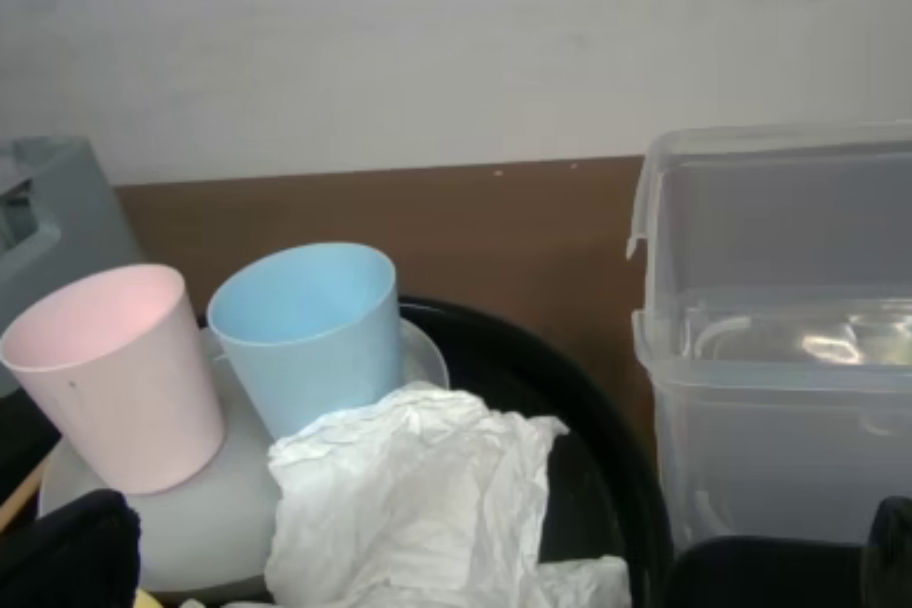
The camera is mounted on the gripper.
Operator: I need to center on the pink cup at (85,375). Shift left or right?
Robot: From what I can see, left.
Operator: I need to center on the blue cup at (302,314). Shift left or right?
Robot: From what I can see, left.
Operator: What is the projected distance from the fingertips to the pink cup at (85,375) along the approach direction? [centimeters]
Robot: Looks like 17.4 centimeters.
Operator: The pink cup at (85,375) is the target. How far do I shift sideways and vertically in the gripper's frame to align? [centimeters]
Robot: The in-plane displacement from the gripper axis to the pink cup at (85,375) amounts to 16.0 centimeters left and 9.3 centimeters down.
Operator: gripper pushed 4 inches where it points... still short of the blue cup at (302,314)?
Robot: yes
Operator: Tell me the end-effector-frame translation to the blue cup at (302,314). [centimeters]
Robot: It's 8.9 centimeters left, 9.7 centimeters down and 23.0 centimeters forward in the gripper's frame.
